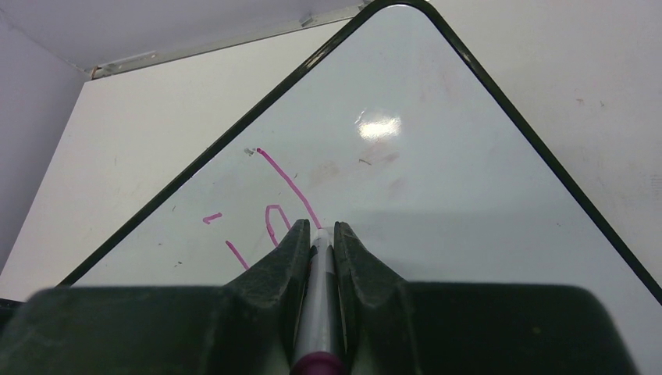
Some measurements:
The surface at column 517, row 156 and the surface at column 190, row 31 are 23.0 inches apart.
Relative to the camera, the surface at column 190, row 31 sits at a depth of 22.9 inches.
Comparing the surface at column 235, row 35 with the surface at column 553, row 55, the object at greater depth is the surface at column 235, row 35.
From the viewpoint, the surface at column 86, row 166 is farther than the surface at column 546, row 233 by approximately 15.5 inches.
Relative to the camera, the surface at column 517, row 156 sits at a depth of 7.1 inches.
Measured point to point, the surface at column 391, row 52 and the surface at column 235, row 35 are 18.2 inches apart.
